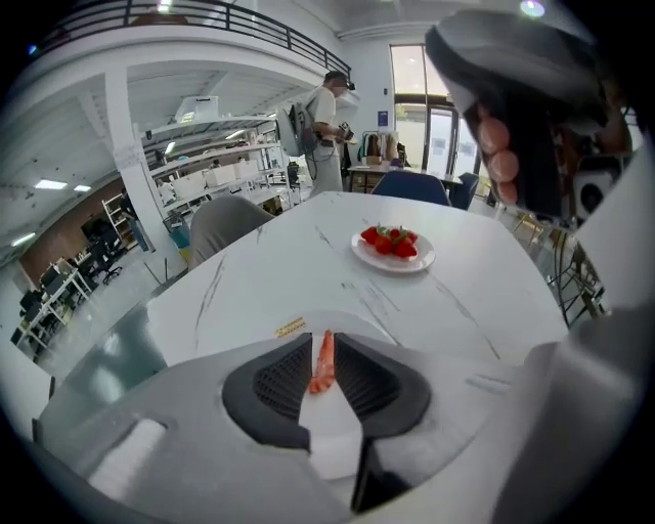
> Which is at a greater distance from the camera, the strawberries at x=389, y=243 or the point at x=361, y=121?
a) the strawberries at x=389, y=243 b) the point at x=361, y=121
b)
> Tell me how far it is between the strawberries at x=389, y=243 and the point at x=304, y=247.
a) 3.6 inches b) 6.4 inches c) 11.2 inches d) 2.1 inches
b)
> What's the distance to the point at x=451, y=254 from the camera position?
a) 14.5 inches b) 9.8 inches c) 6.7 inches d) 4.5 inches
b)
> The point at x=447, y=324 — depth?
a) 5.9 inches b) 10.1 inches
a)
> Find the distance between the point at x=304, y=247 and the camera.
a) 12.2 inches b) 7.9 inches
a)
